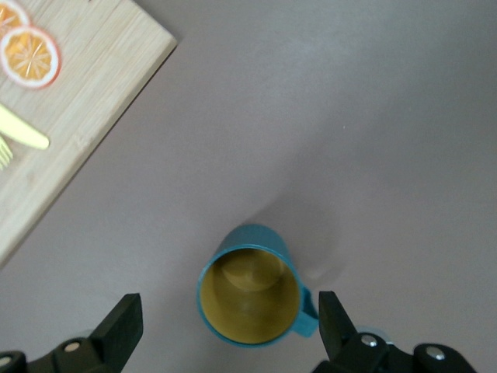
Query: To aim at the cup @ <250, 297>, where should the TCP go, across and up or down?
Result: 12mm to the right / 71mm down
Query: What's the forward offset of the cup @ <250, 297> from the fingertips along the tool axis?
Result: 141mm
